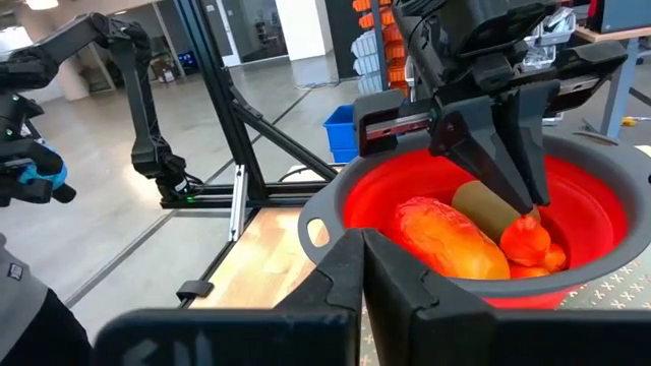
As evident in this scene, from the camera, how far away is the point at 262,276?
1.730ft

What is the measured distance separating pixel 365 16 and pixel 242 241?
223.6cm

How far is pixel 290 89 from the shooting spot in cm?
476.6

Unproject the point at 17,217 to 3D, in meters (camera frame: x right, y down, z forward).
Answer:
(-2.982, 0.308, 3.122)

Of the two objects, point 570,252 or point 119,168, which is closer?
point 570,252

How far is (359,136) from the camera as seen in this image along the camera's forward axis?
0.755ft

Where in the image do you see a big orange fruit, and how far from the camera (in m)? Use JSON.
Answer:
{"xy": [453, 246], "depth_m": 0.217}

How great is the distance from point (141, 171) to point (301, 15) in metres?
5.018

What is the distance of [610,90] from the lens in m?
2.024

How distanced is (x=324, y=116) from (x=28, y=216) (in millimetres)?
3033

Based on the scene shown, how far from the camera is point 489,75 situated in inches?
8.24

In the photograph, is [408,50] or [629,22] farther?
[629,22]

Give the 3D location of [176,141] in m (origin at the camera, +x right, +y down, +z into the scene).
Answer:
(-1.886, -0.542, 4.086)

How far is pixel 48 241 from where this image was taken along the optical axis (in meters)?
2.579

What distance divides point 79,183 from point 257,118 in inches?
153.47

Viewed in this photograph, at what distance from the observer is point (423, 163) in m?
0.299

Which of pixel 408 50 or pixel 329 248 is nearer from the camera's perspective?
pixel 329 248

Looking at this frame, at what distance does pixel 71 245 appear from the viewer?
2437mm
